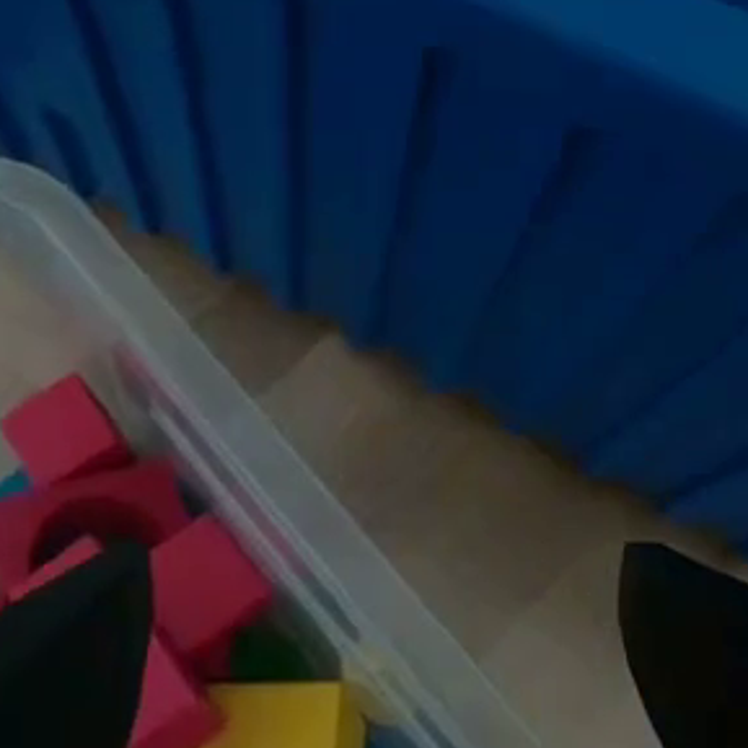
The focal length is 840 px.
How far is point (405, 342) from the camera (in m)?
0.279
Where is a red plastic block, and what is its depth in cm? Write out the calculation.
Position in the image: (63, 433)
Edge pixels: (25, 464), (105, 412)
Size in pixels = sqrt((105 - 25)^2 + (464 - 412)^2) = 95 px
Real size ≈ 3.0 cm
Depth = focal length * real size / size in pixels = 840 * 3.0 / 95 = 26.5 cm
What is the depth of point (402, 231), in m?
0.212
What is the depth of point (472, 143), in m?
0.161
